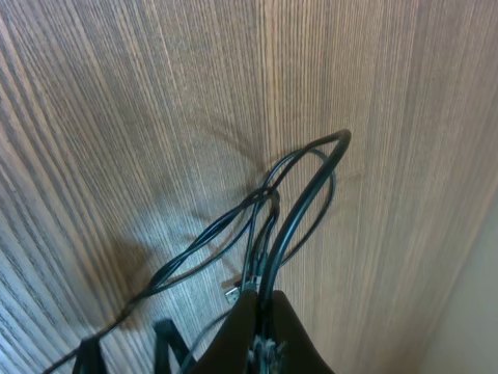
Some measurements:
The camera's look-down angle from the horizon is 48 deg.
